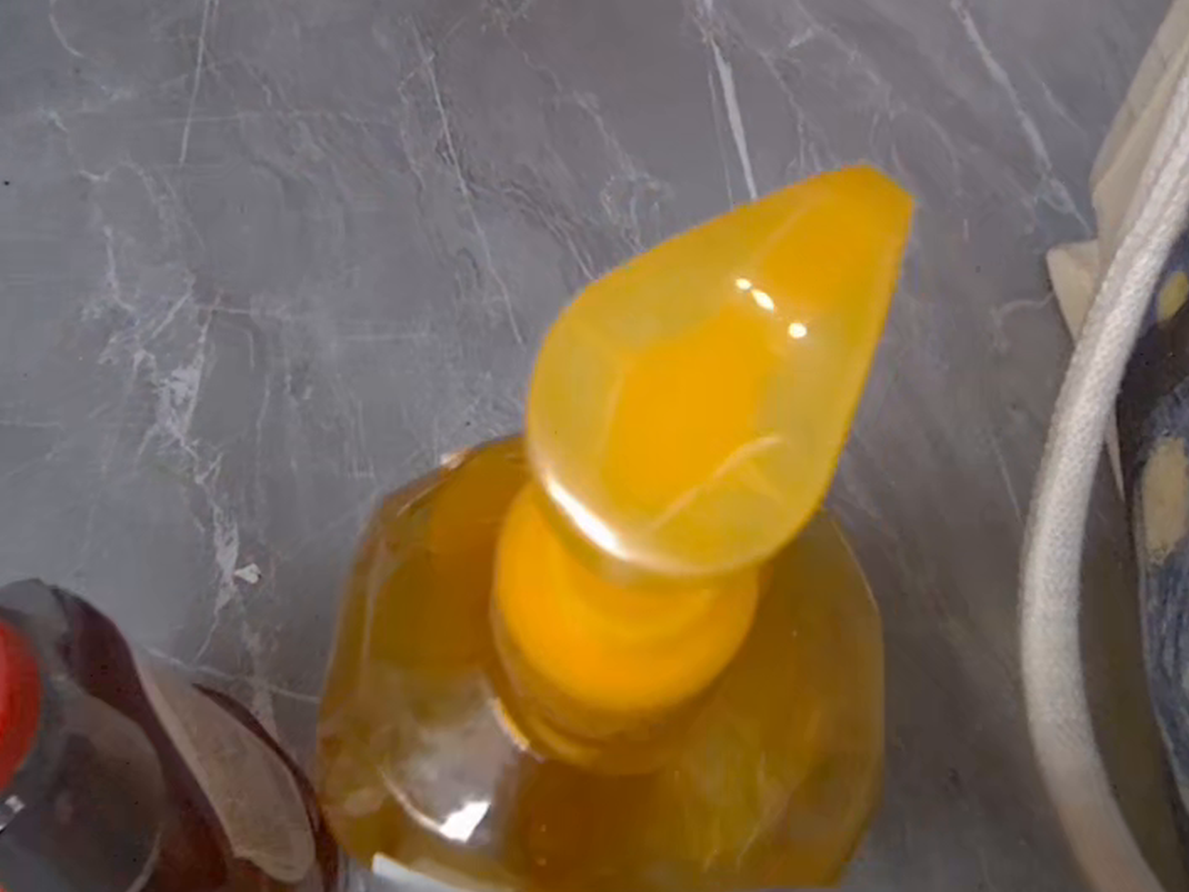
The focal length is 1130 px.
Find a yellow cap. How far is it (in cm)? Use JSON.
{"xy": [707, 355], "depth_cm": 11.2}
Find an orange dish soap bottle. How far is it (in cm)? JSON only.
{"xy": [606, 658], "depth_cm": 13.8}
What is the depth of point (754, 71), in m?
0.488
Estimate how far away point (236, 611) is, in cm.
36.1
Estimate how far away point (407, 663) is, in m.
0.169
